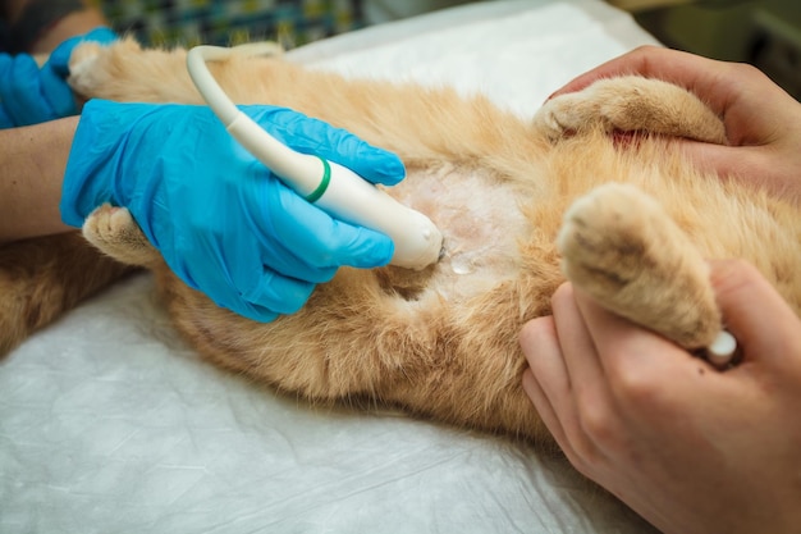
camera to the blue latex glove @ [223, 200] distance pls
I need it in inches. It's roughly 15.0 in from the lens.
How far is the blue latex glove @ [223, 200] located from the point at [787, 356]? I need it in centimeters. I'd say 26.4 cm.
